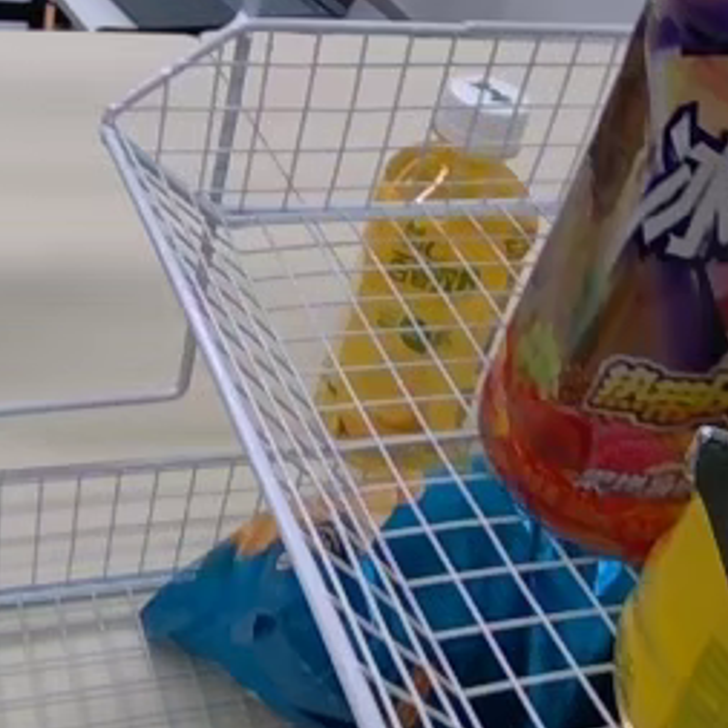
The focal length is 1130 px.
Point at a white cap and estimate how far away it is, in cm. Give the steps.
Location: (481, 116)
Edges: (442, 104), (525, 128)
Size in the image = √((525 − 442)² + (128 − 104)²) = 86 px
True size ≈ 2.7 cm
Distance = focal length × true size ÷ size in the image = 1130 × 2.7 ÷ 86 = 35.5 cm
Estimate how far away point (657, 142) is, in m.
0.17
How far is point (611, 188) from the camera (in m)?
0.18
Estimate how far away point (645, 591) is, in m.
0.17
